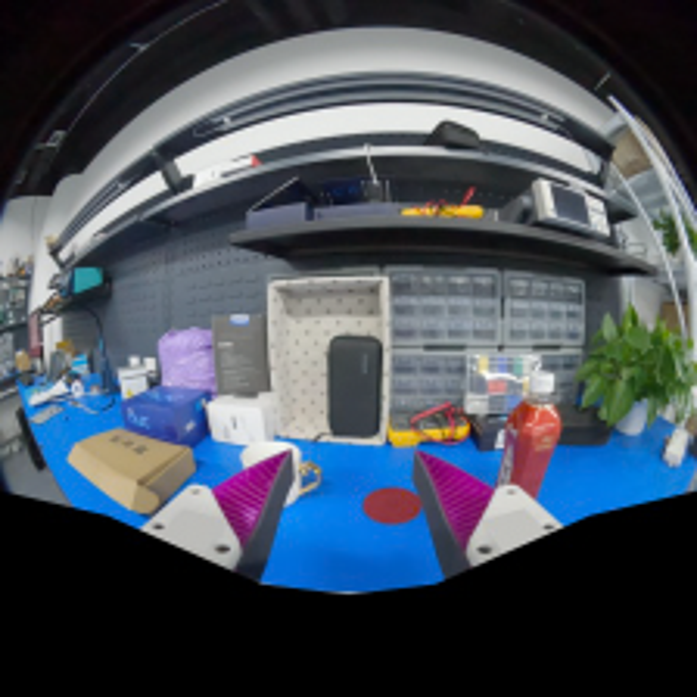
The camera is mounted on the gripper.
Operator: Would the part of the purple bag seen at (188, 359) survive a crop that discards the left half of the image?
Robot: no
Operator: Which way, left or right, should you tell someone standing in front of the camera and facing it to turn so the purple bag seen at (188, 359) is straight ahead?
Robot: right
